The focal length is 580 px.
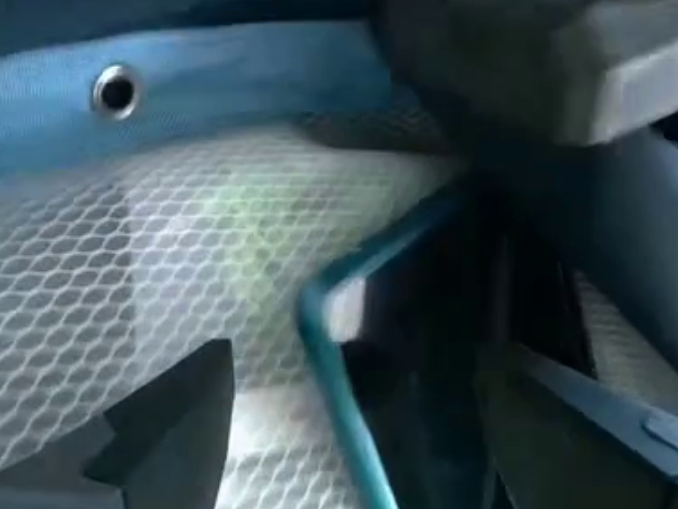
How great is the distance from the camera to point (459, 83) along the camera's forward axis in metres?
0.103

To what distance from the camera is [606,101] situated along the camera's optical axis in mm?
91

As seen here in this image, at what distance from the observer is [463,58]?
100 millimetres

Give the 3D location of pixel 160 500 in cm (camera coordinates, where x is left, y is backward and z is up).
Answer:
(2.1, -6.5, -2.8)

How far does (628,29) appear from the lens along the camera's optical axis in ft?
0.279

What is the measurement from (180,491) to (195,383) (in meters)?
0.015

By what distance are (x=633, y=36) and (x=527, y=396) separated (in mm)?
54

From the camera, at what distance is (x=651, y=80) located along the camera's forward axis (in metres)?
0.096

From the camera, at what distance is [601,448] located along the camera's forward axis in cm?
7.0

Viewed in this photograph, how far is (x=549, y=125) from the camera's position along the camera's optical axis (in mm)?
94

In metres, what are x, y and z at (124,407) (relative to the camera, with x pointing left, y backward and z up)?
(0.028, -0.073, -0.020)

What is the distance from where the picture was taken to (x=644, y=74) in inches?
3.67

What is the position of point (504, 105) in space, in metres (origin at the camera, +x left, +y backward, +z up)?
(-0.027, -0.097, 0.024)

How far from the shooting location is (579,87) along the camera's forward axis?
0.087 m

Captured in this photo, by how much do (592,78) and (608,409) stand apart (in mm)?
46
